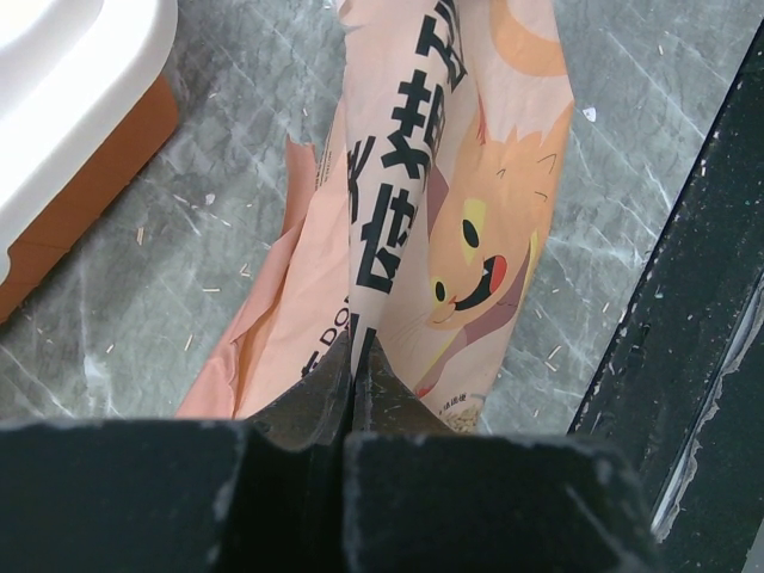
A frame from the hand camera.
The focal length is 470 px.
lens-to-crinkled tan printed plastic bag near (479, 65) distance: 165 millimeters.
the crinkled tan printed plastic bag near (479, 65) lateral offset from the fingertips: 40 millimeters right.
